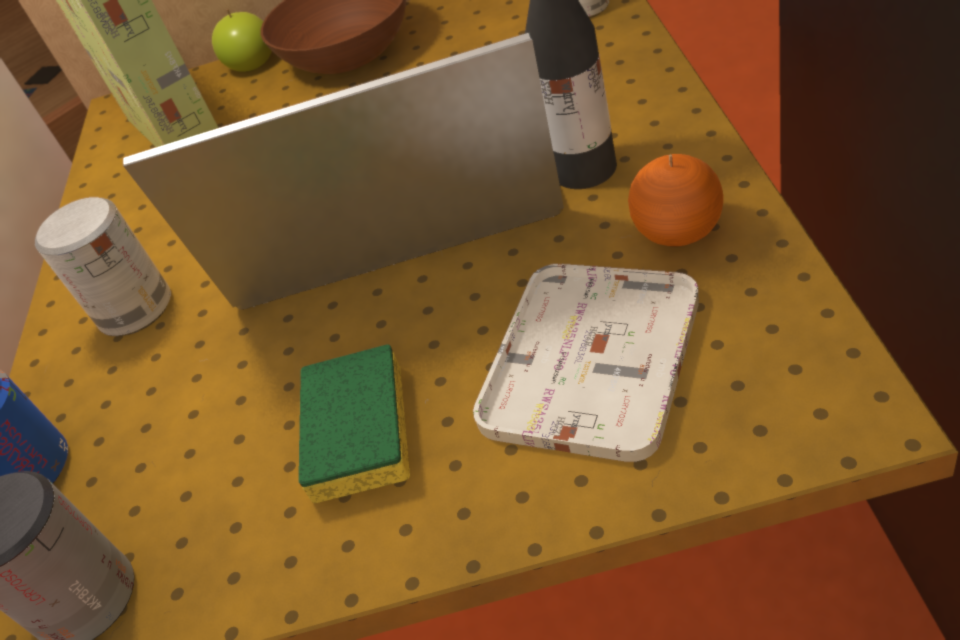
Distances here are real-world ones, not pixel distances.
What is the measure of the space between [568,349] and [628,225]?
0.483 feet

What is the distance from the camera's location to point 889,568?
1.456 meters

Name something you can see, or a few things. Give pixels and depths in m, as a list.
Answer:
- can (103, 266): 0.782 m
- sponge (352, 425): 0.658 m

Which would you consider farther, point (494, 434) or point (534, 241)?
point (534, 241)

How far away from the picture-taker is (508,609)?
1.563 m

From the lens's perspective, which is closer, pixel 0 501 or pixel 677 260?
pixel 0 501

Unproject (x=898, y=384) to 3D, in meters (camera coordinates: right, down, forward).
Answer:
(0.279, 0.043, 0.605)

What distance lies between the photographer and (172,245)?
3.024 feet

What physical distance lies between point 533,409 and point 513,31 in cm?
56.6

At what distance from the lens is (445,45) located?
1.076m

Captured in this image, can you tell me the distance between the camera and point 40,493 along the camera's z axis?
56.9cm

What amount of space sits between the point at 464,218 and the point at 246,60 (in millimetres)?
486

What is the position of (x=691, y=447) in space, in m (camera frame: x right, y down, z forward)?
(0.142, 0.085, 0.610)

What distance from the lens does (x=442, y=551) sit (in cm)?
60.0

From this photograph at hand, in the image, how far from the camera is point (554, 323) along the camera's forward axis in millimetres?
715

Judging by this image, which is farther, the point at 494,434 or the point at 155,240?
the point at 155,240

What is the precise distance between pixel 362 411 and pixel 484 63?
26.7cm

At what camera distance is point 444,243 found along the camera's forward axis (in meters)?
0.807
